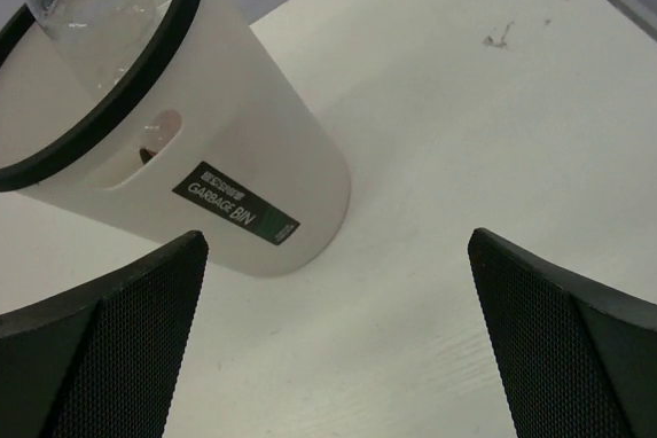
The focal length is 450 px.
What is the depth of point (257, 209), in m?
0.316
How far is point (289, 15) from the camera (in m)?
0.601
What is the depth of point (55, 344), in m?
0.072
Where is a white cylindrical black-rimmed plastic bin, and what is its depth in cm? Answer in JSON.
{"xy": [252, 174], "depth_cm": 29.4}
